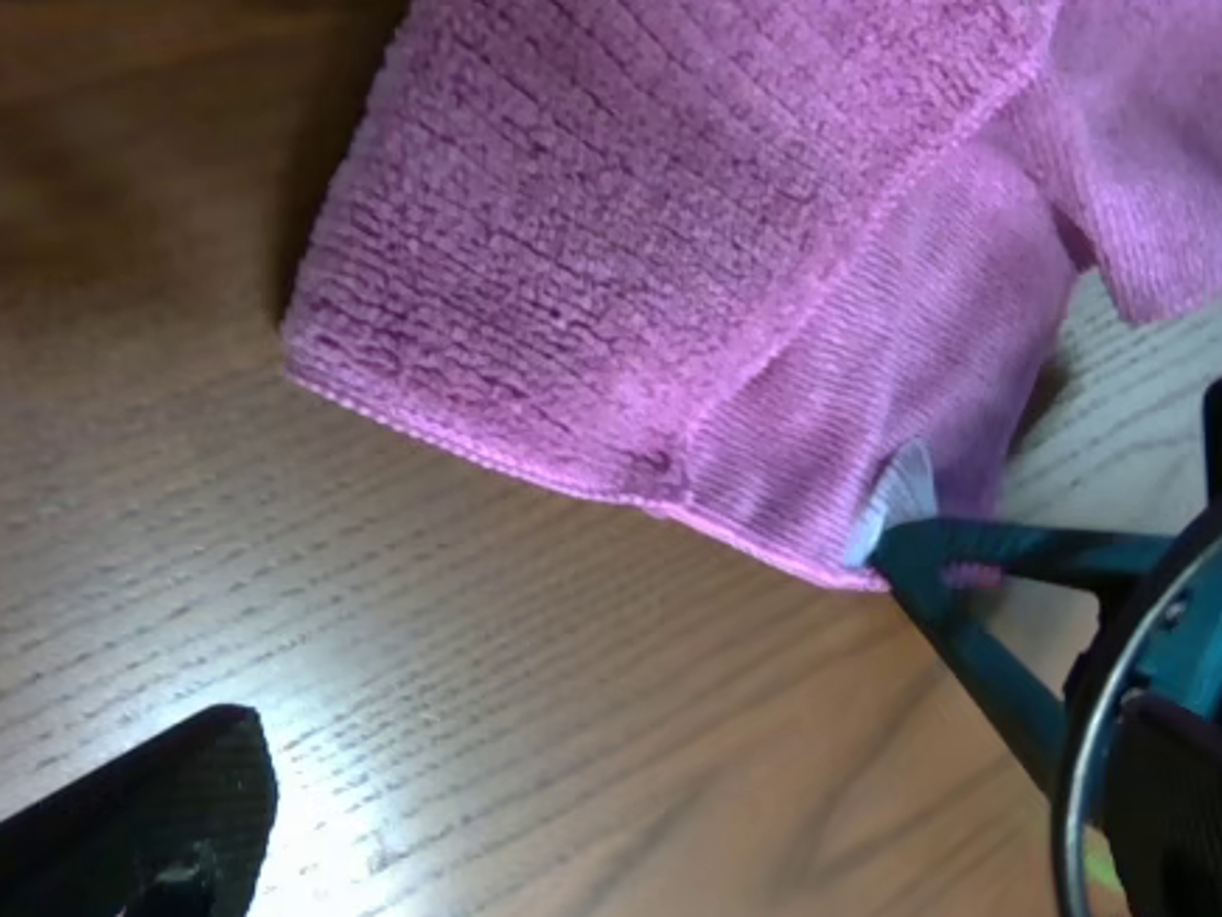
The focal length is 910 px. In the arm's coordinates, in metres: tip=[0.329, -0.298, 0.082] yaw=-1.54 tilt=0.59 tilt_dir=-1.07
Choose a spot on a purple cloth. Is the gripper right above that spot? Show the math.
Purple cloth: pixel (760, 150)
Where the gripper would land: (418, 518)
Offset right in the image ~ 0.058 m
Offset up in the image ~ 0.067 m
Image right, in the arm's axes = (cos(yaw), sin(yaw)) = (cos(-1.54), sin(-1.54)) = (0.031, -1.000)
Image up, in the arm's axes = (-sin(yaw), cos(yaw)) = (1.000, 0.031)
Move = offset right * image right + offset up * image up = 0.058 * (0.031, -1.000) + 0.067 * (1.000, 0.031) = (0.069, -0.056) m
New position = tip + move = (0.329, -0.298) + (0.069, -0.056) = (0.398, -0.354) m
Distance to move = sqrt(0.069**2 + (-0.056)**2) = 0.089 m
Lined up (within 0.02 m)? 0.089 >= 0.02, so no
